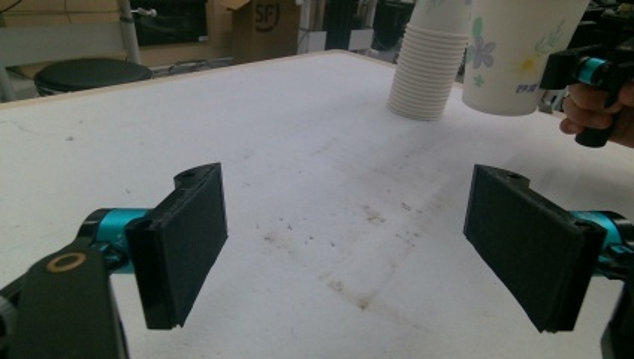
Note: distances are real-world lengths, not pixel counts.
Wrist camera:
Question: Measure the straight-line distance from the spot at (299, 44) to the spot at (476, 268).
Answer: About 234.8 centimetres

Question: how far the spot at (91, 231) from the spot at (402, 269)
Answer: About 16.4 centimetres

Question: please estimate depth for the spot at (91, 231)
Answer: About 7.1 centimetres

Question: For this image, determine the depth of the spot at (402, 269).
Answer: About 19.3 centimetres

